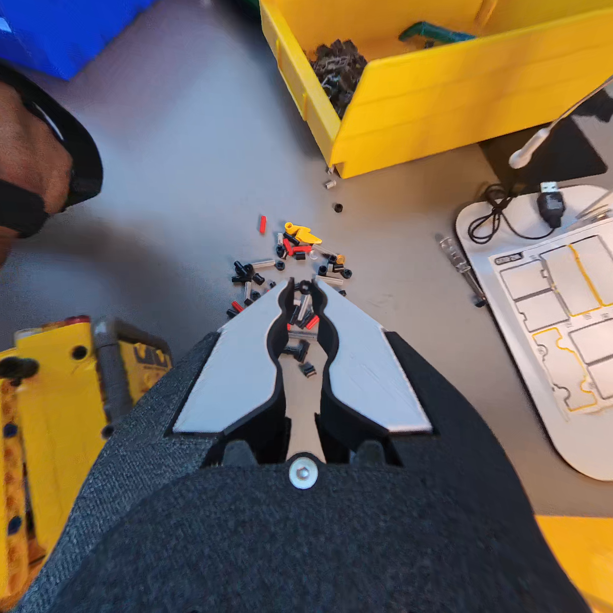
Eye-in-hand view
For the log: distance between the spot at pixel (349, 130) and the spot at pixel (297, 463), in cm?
About 21.8 cm.
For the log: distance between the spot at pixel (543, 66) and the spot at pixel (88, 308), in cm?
About 40.3 cm.
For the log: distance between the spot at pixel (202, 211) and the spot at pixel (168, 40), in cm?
About 25.8 cm.
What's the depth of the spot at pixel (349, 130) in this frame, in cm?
About 19.2 cm.
